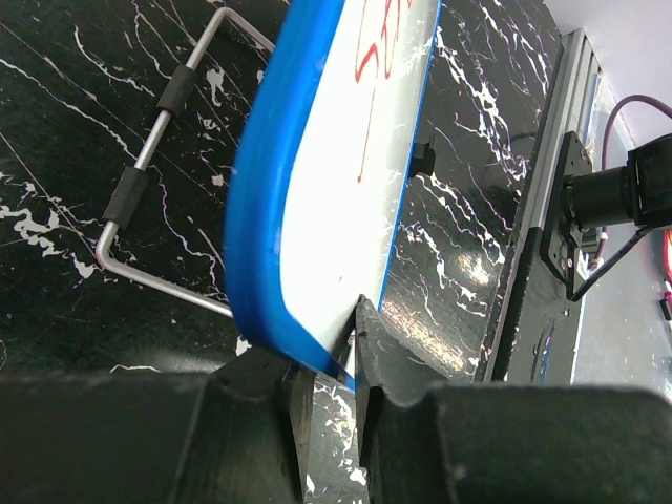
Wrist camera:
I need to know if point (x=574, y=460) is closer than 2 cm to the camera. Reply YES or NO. NO
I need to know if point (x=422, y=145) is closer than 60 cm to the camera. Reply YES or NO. YES
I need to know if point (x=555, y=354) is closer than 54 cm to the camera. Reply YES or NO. YES
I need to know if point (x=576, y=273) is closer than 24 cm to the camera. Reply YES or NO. NO
